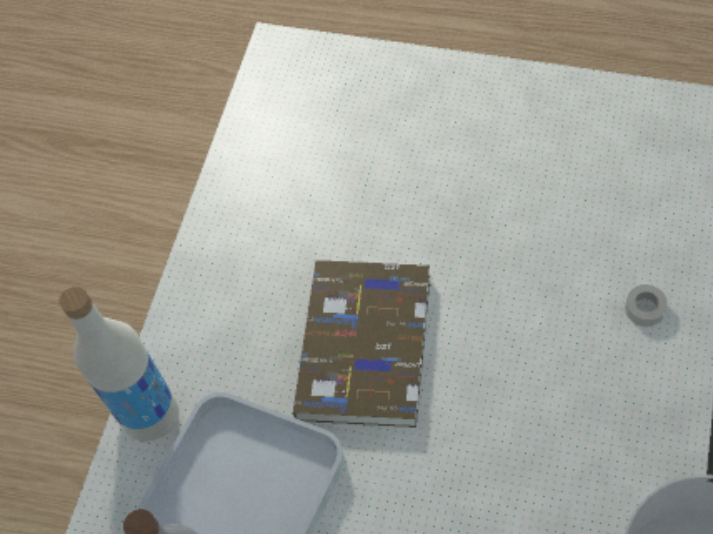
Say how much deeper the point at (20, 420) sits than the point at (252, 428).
about 3.0 feet
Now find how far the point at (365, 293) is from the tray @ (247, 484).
about 1.0 feet
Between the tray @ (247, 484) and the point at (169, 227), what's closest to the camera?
the tray @ (247, 484)
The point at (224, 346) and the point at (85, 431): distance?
about 3.1 feet
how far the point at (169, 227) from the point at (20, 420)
about 1.8 feet
